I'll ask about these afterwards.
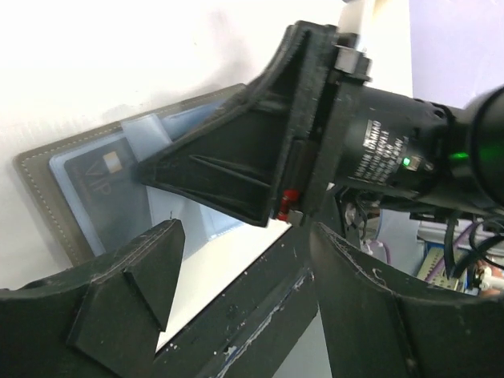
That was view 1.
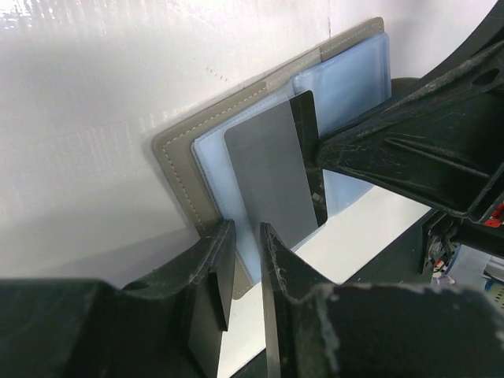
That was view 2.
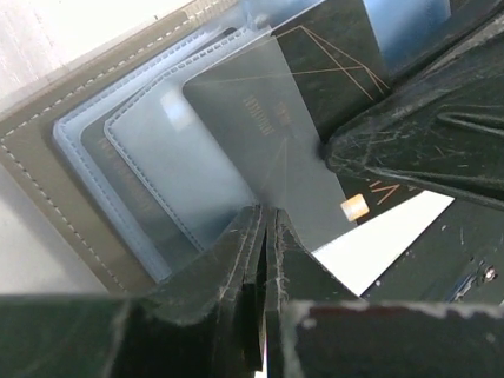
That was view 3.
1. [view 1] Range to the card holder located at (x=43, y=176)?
Approximately 16.1 centimeters.
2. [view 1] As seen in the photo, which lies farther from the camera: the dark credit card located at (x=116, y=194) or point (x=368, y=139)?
The dark credit card located at (x=116, y=194).
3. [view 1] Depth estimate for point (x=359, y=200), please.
Approximately 44.8 centimeters.
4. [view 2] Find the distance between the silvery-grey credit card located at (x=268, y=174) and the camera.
Estimated at 16.0 centimeters.
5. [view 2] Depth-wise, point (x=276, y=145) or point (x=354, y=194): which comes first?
That would be point (x=276, y=145).
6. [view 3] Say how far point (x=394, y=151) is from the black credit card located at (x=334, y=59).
~3.4 centimeters
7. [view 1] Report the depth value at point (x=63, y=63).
That's 16.4 centimeters.
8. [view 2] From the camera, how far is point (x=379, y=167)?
It's about 16.2 centimeters away.
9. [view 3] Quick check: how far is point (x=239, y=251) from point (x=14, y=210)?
Estimated: 5.8 centimeters.
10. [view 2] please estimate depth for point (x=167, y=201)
13.2 centimeters, roughly.
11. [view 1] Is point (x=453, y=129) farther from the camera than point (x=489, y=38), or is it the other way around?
Point (x=489, y=38), I'd say.
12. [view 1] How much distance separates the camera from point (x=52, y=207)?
Roughly 16.5 centimeters from the viewpoint.
